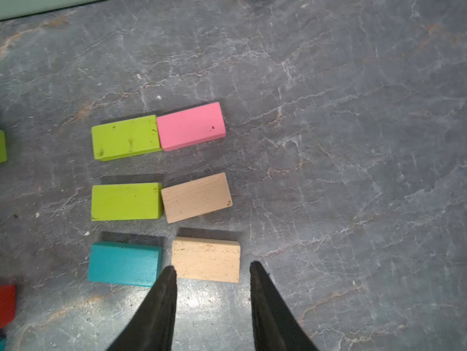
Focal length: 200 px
- Before I do anything, I need to know how wide the green block seen at (x=125, y=137) is. (in cm)
- That'd be about 3.2 centimeters.
- distance camera the pink block seen at (x=191, y=126)
(in cm)
- 18.0 centimeters, roughly.
- Can you measure the pale block seen at (x=206, y=259) to the green block seen at (x=125, y=137) (cm)?
- Close to 12.5 centimeters.
- Actual length of the pale block seen at (x=206, y=259), please. (in cm)
- 6.0 centimeters.
- The tan block seen at (x=197, y=197) — real length (cm)?
- About 6.0 centimeters, I think.
